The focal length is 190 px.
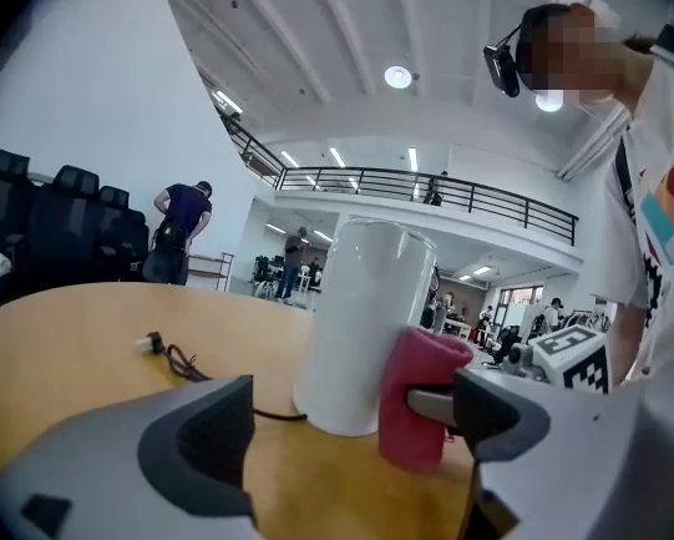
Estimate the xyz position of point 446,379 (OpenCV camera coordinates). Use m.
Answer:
(0.095, 0.096, 0.133)

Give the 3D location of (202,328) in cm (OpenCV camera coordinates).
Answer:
(-31.1, 12.9, 37.7)

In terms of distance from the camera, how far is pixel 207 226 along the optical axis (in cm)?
244.0

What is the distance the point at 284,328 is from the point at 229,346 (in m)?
0.222

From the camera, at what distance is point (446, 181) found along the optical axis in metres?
3.628

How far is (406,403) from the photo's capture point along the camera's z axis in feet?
0.477

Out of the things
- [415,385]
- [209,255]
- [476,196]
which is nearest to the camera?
[415,385]

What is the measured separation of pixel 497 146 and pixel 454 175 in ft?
4.937

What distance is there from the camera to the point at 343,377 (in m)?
0.182

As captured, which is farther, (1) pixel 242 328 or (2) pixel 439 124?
(2) pixel 439 124

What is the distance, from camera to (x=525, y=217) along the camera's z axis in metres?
2.836

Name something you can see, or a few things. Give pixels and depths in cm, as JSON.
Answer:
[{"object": "kettle", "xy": [363, 326], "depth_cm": 18.1}]

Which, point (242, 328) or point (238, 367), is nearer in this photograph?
point (238, 367)

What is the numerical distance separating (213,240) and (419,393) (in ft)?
10.337

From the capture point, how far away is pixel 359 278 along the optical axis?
0.613 feet

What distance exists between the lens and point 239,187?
2770 mm

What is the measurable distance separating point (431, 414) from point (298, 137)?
24.308ft

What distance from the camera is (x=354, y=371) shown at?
18.0 cm
